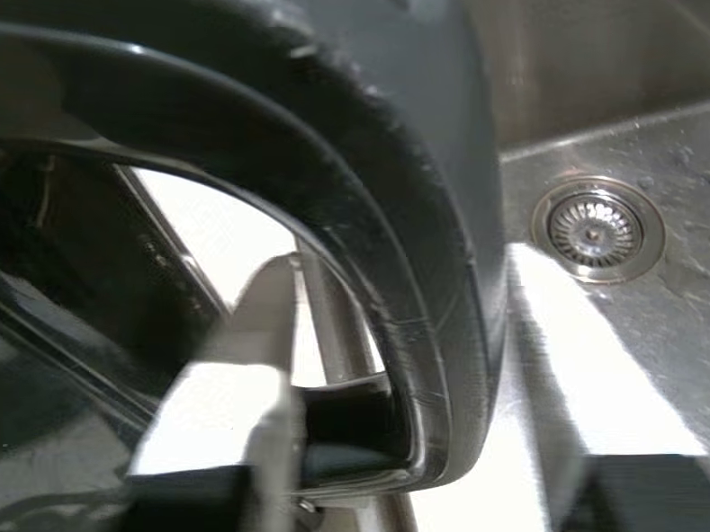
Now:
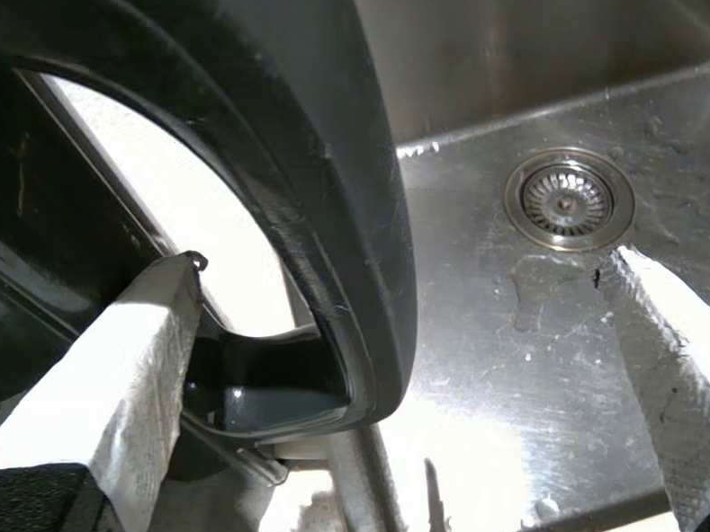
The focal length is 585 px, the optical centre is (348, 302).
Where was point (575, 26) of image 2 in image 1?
[606, 55]
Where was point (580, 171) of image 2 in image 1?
[609, 200]
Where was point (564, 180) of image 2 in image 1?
[592, 209]
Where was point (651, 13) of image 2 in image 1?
[684, 43]
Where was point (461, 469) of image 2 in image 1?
[483, 506]
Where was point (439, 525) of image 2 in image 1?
out of view
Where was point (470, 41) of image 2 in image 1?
[499, 69]
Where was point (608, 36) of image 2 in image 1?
[640, 65]
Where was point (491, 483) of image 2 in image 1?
[514, 522]
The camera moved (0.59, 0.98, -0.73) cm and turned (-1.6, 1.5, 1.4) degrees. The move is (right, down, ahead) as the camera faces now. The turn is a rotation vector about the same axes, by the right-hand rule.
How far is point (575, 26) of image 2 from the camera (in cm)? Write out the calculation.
Match in image 1: (606, 55)
Lens distortion: small
With the camera's turn undone = (606, 55) rotated by (1.6, -1.5, -1.4) degrees = (585, 32)
Parallax in x = 585 - 575 = 10 px
Pixels from centre = 585 - 348 = 237 px
Depth = (focal length * move right - pixels from centre * move ahead) / parallax = (585 * 0.59 - 237 * (-0.73)) / 10 = (345.15 - (-173.01)) / 10 = 518.16 / 10 = 51.8 cm
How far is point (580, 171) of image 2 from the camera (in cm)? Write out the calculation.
Match in image 1: (609, 200)
Lens distortion: small
With the camera's turn undone = (609, 200) rotated by (1.6, -1.5, -1.4) degrees = (589, 178)
Parallax in x = 589 - 580 = 9 px, too small to triangulate
Estimated depth: about 55.5 cm
